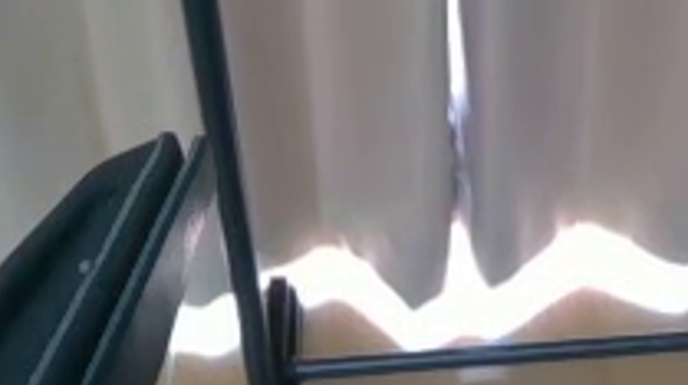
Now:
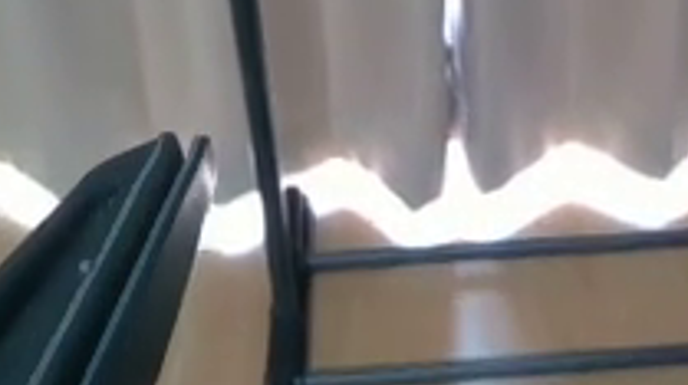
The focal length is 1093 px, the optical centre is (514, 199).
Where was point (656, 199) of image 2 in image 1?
[679, 285]
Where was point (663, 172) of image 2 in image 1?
[686, 256]
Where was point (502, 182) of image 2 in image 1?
[510, 272]
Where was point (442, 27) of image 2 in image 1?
[446, 103]
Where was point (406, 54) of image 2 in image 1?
[404, 127]
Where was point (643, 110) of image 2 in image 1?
[664, 184]
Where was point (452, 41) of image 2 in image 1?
[456, 116]
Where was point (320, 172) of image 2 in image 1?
[307, 263]
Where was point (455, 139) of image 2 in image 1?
[459, 223]
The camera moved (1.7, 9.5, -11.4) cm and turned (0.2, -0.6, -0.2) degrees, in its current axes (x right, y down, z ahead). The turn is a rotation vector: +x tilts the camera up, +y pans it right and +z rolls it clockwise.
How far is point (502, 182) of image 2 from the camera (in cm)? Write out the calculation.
Same point in image 1: (510, 272)
Lens distortion: small
Without the rotation = (510, 272) rotated by (-0.2, 0.6, 0.2) degrees = (521, 276)
Disparity in y = 276 − 182 = 94 px
Pixels from centre = 276 − 199 = 77 px
Depth = (focal length × move down − pixels from centre × move ahead) / disparity = (1093 × 9.5 − 77 × (-11.4)) / 94 = (10383.5 − (-877.8)) / 94 = 11261.3 / 94 = 119.8 cm
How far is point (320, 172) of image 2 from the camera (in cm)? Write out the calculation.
Same point in image 1: (307, 263)
Lens distortion: small
Without the rotation = (307, 263) rotated by (-0.2, 0.6, 0.2) degrees = (319, 266)
Disparity in y = 266 − 172 = 94 px
Pixels from centre = 266 − 199 = 67 px
Depth = (focal length × move down − pixels from centre × move ahead) / disparity = (1093 × 9.5 − 67 × (-11.4)) / 94 = (10383.5 − (-763.8)) / 94 = 11147.3 / 94 = 118.6 cm
